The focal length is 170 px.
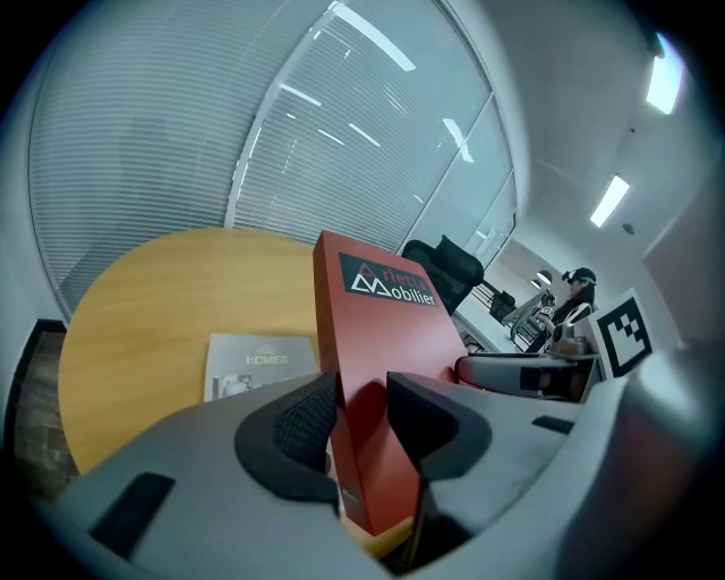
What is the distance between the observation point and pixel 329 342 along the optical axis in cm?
11.4

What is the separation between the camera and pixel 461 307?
4.138 feet

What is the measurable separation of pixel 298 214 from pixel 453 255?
0.803 metres

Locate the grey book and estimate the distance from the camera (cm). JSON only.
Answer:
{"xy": [256, 366], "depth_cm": 22.5}

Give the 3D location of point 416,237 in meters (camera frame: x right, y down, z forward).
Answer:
(0.445, -0.433, 1.336)

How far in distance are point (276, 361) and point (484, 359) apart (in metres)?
0.279

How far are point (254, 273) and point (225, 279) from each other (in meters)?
0.087

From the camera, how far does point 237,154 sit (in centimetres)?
47.1

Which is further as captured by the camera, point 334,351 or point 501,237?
point 501,237

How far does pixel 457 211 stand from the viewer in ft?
4.597

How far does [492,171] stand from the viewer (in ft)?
4.186

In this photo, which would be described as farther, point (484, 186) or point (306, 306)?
point (484, 186)

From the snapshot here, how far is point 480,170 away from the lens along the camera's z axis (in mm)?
1188

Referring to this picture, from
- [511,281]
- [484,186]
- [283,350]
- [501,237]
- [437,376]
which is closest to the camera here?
[437,376]

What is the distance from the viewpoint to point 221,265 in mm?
412

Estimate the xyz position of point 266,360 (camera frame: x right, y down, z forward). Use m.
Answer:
(-0.151, 0.113, 0.240)

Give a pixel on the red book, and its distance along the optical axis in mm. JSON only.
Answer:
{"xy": [378, 340], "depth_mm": 121}

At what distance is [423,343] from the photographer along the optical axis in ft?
0.448

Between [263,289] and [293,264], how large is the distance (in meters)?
0.205
